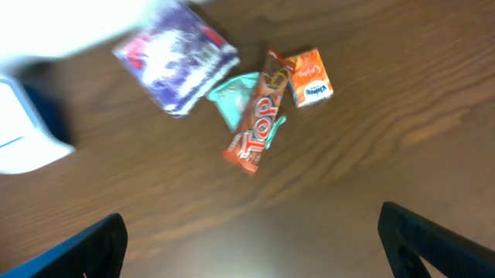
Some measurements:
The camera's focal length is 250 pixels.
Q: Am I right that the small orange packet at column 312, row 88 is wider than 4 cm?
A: yes
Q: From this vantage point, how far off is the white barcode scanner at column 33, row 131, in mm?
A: about 329 mm
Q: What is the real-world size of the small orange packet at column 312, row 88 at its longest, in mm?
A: about 76 mm
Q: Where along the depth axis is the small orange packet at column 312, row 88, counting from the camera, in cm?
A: about 36.0 cm
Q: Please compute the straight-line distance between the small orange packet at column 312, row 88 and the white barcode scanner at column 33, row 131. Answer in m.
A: about 0.383 m
